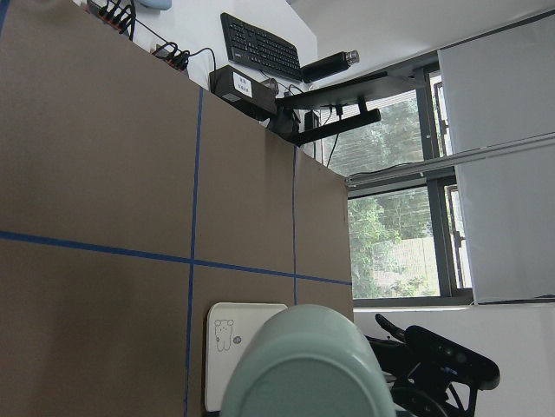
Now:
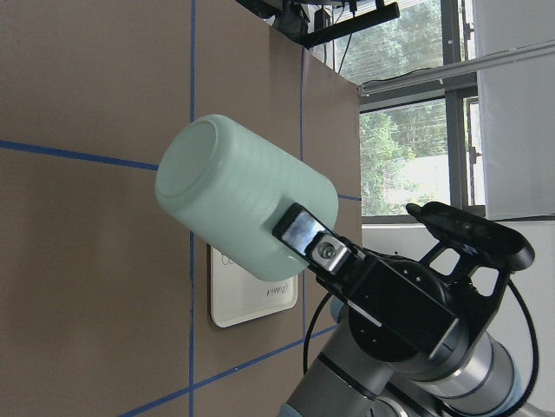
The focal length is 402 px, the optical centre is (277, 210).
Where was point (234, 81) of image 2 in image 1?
[233, 176]
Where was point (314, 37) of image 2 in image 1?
[305, 137]
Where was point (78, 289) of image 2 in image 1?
[79, 378]
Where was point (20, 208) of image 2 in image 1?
[34, 298]
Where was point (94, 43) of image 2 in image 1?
[113, 147]
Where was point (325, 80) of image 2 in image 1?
[315, 173]
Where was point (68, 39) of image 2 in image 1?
[92, 145]
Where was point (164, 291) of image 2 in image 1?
[161, 380]
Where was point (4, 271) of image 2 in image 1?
[13, 360]
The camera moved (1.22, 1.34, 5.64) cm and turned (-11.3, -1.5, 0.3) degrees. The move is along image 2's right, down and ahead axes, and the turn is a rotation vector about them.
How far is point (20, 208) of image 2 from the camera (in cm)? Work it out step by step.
Match in image 1: (34, 298)
Lens distortion: small
Without the rotation = (34, 298) rotated by (11.3, 1.5, -0.3) degrees = (54, 218)
Disparity in x = 54 - 20 = 34 px
Pixels from centre = 54 - 277 = -223 px
Depth = (focal length * move right - pixels from centre * move ahead) / disparity = (402 * 1.22 - (-223) * 5.64) / 34 = (490.44 - (-1257.72)) / 34 = 1748.16 / 34 = 51.4 cm
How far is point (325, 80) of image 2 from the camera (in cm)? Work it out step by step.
Match in image 1: (315, 173)
Lens distortion: small
Without the rotation = (315, 173) rotated by (11.3, 1.5, -0.3) degrees = (327, 90)
Disparity in y = 90 - 80 = 10 px
Pixels from centre = 90 - 210 = -120 px
Depth = (focal length * move down - pixels from centre * move ahead) / disparity = (402 * 1.34 - (-120) * 5.64) / 10 = (538.68 - (-676.8)) / 10 = 1215.48 / 10 = 121.5 cm
